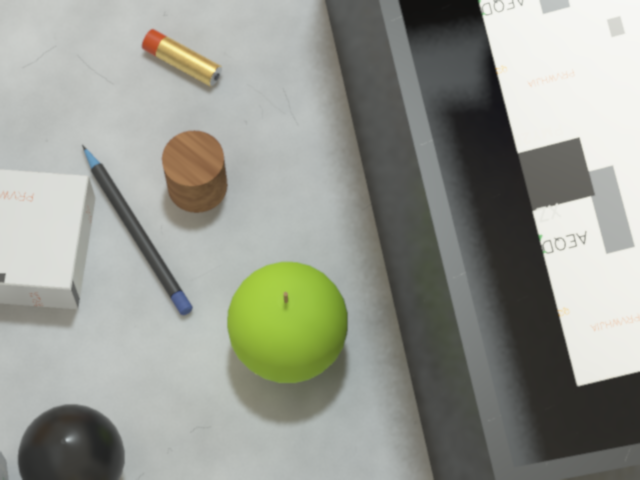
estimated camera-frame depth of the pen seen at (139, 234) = 97.3 centimetres
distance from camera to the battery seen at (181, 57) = 101.5 centimetres
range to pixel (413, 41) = 103.0 centimetres
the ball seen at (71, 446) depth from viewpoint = 87.1 centimetres
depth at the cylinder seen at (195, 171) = 95.8 centimetres
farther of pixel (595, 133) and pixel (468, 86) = Pixel (468, 86)
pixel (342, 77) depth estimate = 102.3 centimetres
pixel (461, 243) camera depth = 97.4 centimetres
